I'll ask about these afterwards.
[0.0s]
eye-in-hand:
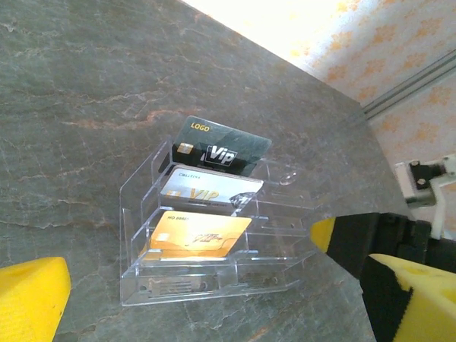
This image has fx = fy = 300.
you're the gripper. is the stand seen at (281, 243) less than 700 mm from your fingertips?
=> yep
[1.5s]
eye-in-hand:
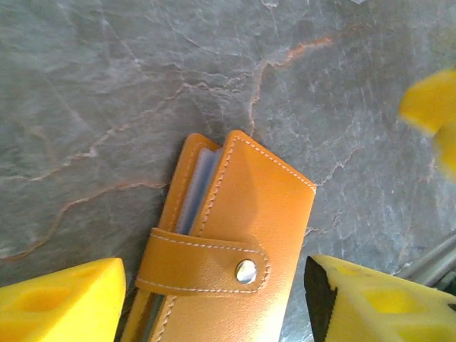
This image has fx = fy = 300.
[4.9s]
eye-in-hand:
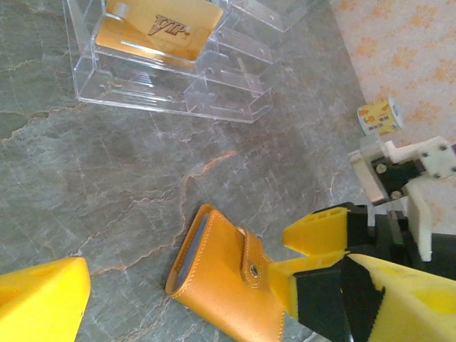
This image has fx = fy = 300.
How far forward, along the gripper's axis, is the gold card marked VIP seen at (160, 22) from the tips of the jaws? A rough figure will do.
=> 161 mm
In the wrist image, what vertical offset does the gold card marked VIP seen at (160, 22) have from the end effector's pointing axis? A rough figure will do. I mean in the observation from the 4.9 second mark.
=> up: 68 mm
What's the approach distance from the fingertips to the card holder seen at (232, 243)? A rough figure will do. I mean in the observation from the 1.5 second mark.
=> 22 mm
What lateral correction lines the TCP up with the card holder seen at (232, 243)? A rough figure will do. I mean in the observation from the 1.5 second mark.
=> right: 7 mm
